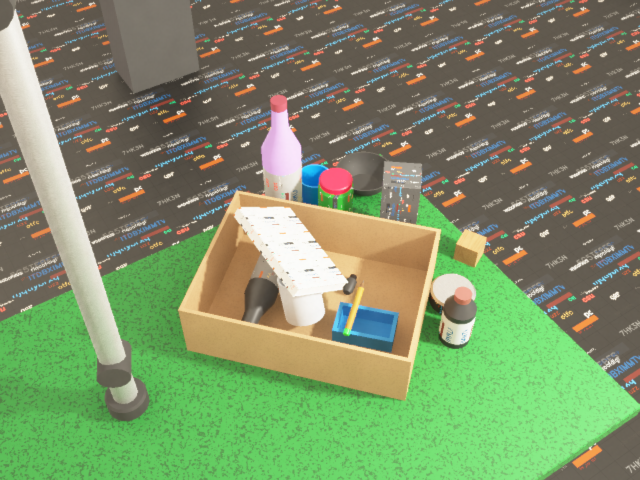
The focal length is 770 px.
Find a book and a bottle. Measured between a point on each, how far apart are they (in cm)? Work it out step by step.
Book: at (290, 250), depth ~ 133.6 cm
Bottle: at (281, 156), depth ~ 144.2 cm
Gap across the image ~ 17.7 cm
Depth gap = 144.2 - 133.6 = 10.6 cm
Total distance = sqrt(gap across the image**2 + depth gap**2) = sqrt(17.7**2 + 10.6**2) = 20.6 cm
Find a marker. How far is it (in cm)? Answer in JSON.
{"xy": [353, 309], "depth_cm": 137.5}
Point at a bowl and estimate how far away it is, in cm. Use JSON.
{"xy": [364, 172], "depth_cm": 168.9}
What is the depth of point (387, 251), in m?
1.492
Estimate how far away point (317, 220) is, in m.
1.480
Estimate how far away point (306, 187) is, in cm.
156.1
